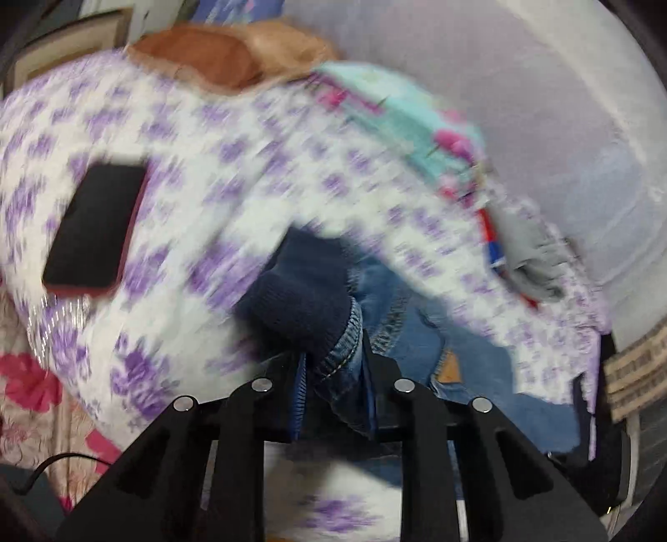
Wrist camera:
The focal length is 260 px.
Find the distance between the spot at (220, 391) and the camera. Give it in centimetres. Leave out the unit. 13.5
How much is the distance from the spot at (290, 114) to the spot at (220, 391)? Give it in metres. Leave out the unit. 0.392
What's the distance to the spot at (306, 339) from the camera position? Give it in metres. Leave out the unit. 0.106
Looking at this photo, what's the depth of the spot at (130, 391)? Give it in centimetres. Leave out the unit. 10.6
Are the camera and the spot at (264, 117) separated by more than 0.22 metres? Yes
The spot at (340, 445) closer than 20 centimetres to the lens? Yes
